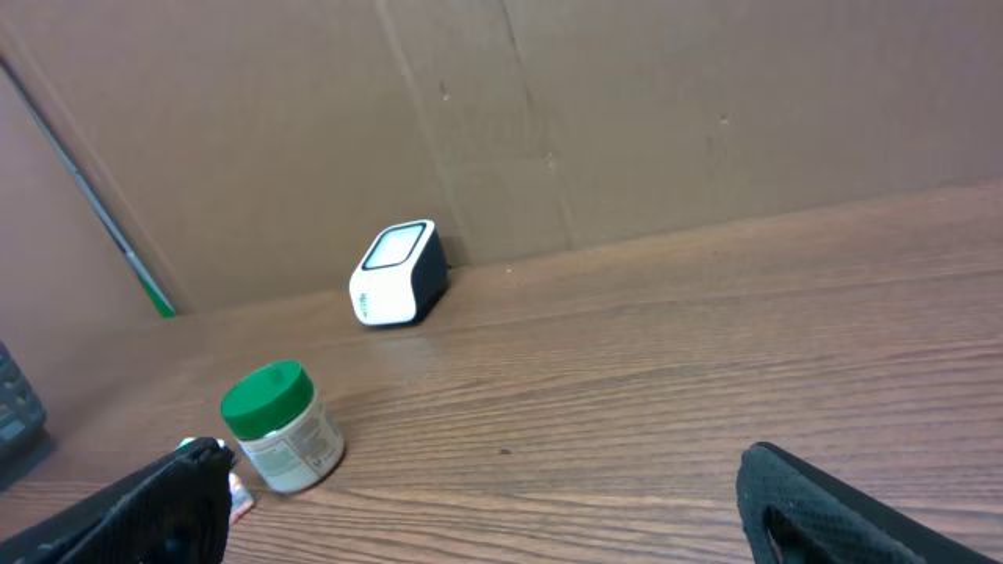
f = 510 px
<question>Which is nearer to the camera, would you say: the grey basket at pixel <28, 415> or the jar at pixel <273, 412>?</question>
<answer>jar</answer>
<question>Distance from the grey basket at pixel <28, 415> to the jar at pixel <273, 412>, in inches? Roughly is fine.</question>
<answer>18</answer>
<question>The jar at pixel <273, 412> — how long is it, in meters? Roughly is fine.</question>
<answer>0.10</answer>
